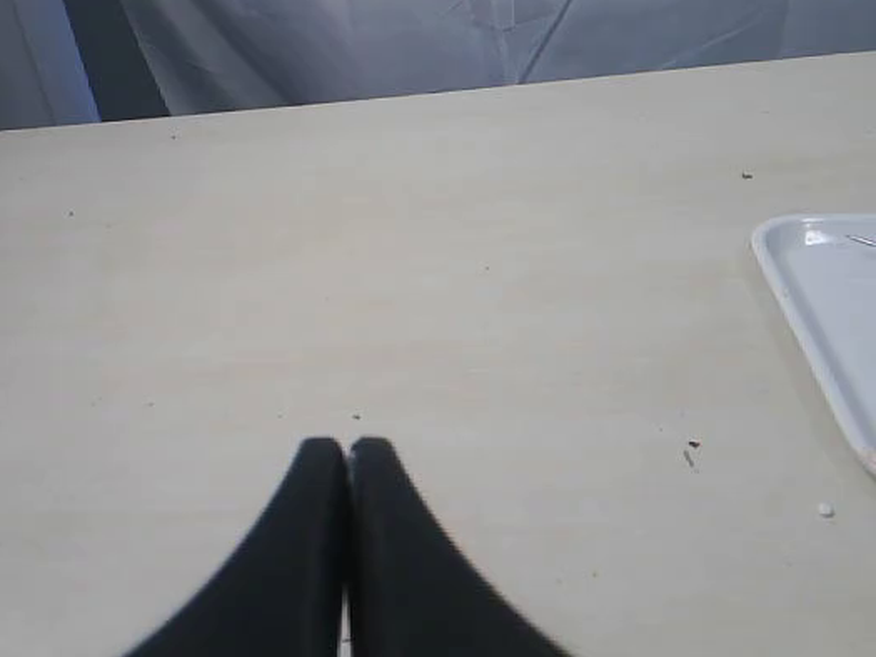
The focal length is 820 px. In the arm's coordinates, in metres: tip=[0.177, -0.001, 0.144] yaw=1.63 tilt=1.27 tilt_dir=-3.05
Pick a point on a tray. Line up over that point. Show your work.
Tray: at (818, 272)
Spot straight below the gripper: below the image
Gap right in the image ≈ 0.223 m
Gap up in the image ≈ 0.256 m
Image right, in the arm's axes = (cos(yaw), sin(yaw)) = (cos(1.63), sin(1.63)) = (-0.059, 0.998)
Image up, in the arm's axes = (-sin(yaw), cos(yaw)) = (-0.998, -0.059)
Move = gap right · image right + gap up · image up = 0.223 · (-0.059, 0.998) + 0.256 · (-0.998, -0.059) = (-0.269, 0.207) m
Target = tip + move = (0.177, -0.001) + (-0.269, 0.207) = (-0.092, 0.206) m
Length of the move = √((-0.269)² + 0.207²) = 0.339 m
Lined up to begin with (within 0.02 m)? 0.339 ≥ 0.02, so no
